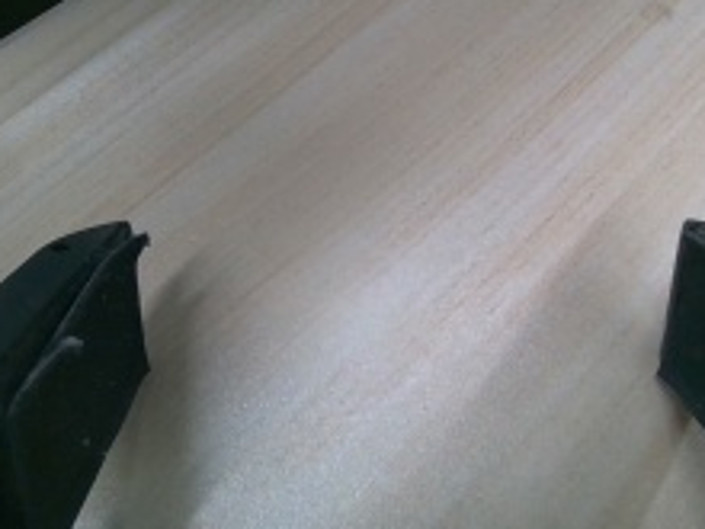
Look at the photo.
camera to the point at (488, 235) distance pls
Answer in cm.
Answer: Somewhere near 11.6 centimeters.
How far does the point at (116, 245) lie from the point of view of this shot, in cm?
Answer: Looks like 8.5 centimeters.
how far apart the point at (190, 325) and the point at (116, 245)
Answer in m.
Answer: Close to 0.026 meters.
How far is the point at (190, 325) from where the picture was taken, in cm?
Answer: Approximately 10.8 centimeters.
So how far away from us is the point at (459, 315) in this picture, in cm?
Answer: The point at (459, 315) sits about 11.0 centimeters away.
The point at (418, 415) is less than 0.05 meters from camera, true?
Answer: no
